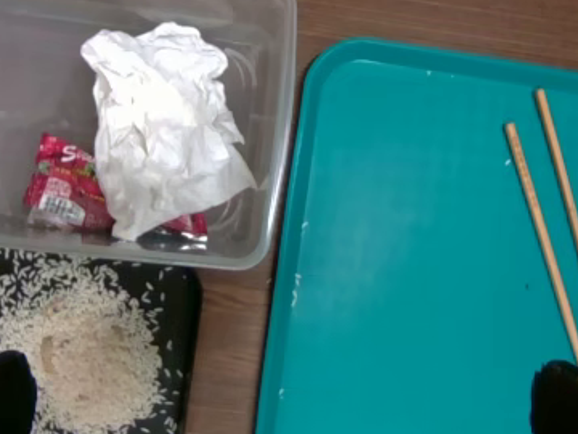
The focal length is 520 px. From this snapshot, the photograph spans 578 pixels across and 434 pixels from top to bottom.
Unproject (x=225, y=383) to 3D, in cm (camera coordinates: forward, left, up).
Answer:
(41.5, 5.0, -13.1)

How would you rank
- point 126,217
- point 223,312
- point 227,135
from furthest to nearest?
1. point 223,312
2. point 227,135
3. point 126,217

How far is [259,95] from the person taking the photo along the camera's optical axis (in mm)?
416

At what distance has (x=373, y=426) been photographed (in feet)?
1.381

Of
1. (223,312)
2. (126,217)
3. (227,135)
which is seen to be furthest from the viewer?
(223,312)

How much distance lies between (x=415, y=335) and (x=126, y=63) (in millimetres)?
304

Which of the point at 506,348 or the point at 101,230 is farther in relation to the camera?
the point at 506,348

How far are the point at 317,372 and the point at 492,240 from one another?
0.179 meters

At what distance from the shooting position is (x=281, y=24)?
0.330 metres

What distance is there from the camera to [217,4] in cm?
36.3

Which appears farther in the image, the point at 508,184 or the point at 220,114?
the point at 508,184

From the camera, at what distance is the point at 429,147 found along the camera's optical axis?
1.407 feet

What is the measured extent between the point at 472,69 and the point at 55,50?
1.111 ft

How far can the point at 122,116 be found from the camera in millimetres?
361

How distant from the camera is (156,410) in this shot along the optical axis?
1.333ft

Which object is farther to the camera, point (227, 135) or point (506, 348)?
point (506, 348)

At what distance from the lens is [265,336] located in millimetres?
417

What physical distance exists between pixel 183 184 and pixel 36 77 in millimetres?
152

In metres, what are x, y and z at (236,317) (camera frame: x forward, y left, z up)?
(0.418, 0.042, -0.079)

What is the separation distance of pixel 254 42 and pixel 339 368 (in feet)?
0.884

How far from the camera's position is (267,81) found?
1.347 ft

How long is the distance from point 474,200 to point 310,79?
167mm

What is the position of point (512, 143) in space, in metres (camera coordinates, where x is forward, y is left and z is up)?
(0.431, -0.186, 0.061)
